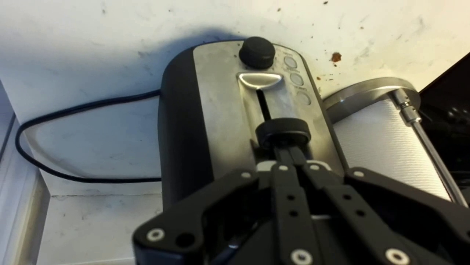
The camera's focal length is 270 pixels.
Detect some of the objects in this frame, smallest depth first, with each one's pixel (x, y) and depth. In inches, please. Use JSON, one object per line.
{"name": "silver and black toaster", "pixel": [220, 102], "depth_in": 7.6}
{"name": "white paper towel roll", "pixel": [375, 137], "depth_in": 13.4}
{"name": "metal paper towel holder", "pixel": [349, 100], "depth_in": 13.5}

